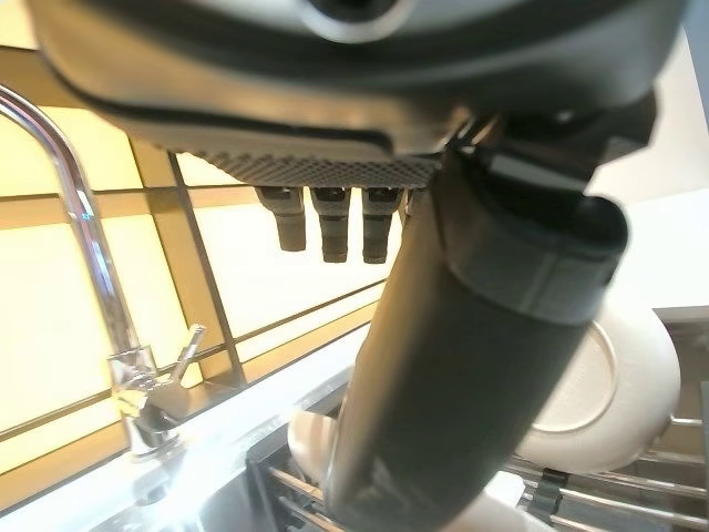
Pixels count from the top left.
Of the surface at (415, 372) and the surface at (293, 183), nearest the camera position is the surface at (415, 372).
Measured from the camera, the farther of the surface at (382, 500) and the surface at (355, 73) is the surface at (382, 500).
The camera's distance to the surface at (131, 498) comes out to 0.270 m.
Measured in 3D, the distance from the surface at (595, 378) to the surface at (382, 500) is 0.281 m.
